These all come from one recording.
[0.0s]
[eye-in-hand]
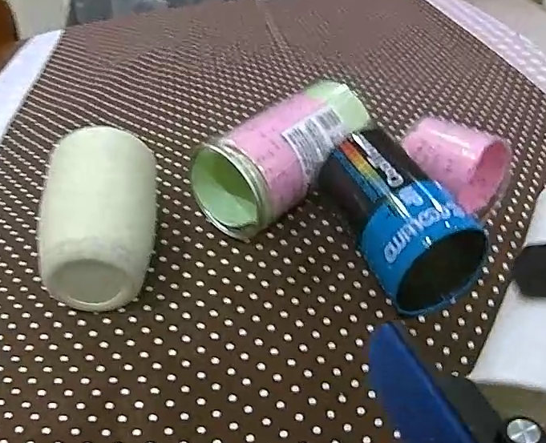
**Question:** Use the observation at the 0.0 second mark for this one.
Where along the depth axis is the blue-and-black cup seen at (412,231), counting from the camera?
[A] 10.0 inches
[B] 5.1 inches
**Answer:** [A] 10.0 inches

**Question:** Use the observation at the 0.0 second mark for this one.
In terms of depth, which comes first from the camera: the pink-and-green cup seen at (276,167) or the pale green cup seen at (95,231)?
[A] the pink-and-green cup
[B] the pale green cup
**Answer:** [B] the pale green cup

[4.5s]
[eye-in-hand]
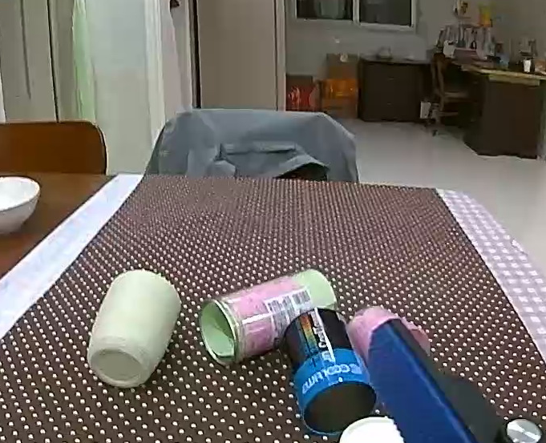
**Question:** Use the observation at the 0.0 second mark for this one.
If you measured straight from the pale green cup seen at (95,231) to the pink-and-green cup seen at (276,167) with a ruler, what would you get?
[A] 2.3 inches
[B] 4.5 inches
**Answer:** [B] 4.5 inches

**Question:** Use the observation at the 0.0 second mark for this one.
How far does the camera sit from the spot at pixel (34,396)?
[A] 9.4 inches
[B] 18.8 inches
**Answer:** [A] 9.4 inches

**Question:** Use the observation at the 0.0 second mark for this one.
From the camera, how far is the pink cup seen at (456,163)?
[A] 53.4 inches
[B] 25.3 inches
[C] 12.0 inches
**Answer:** [C] 12.0 inches

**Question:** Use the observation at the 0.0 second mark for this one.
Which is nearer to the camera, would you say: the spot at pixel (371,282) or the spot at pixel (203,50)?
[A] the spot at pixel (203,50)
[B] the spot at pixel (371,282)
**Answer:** [B] the spot at pixel (371,282)

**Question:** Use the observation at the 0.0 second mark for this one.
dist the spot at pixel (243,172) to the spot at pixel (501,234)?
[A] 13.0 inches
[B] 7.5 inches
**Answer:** [B] 7.5 inches

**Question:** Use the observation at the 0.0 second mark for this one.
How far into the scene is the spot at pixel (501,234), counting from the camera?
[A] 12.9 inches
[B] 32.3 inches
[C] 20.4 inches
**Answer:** [A] 12.9 inches

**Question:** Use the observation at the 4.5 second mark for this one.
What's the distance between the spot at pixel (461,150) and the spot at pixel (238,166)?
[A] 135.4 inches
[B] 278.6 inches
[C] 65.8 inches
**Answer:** [A] 135.4 inches

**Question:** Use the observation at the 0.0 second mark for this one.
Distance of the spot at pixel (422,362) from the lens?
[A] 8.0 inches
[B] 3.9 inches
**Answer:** [B] 3.9 inches

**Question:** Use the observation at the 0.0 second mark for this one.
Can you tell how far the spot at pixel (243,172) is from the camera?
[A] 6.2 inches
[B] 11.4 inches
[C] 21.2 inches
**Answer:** [B] 11.4 inches

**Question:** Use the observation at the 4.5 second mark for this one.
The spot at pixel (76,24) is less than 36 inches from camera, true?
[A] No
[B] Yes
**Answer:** [A] No

